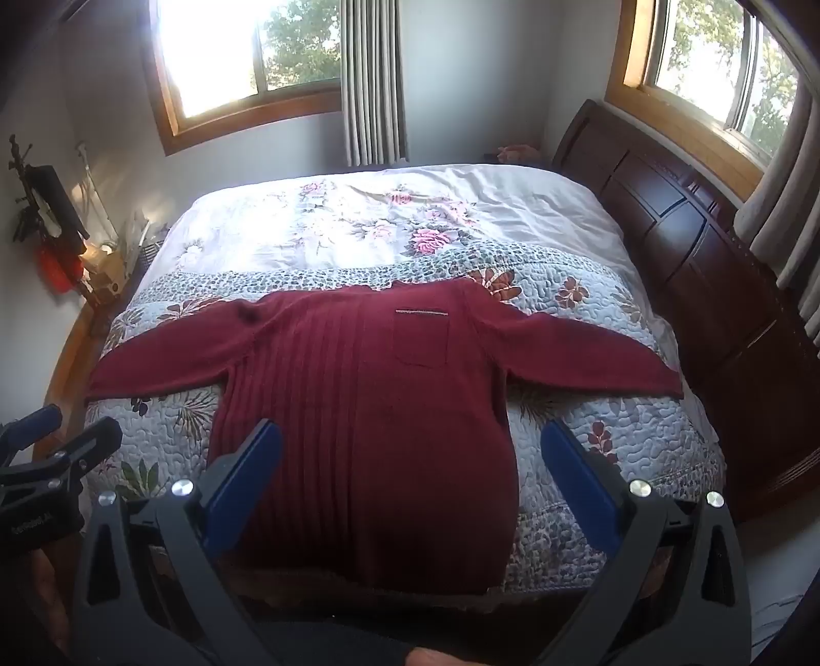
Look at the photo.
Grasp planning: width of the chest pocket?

86 mm.

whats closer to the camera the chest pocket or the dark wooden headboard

The chest pocket.

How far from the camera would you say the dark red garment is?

364 mm.

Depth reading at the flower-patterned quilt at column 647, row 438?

405 mm.

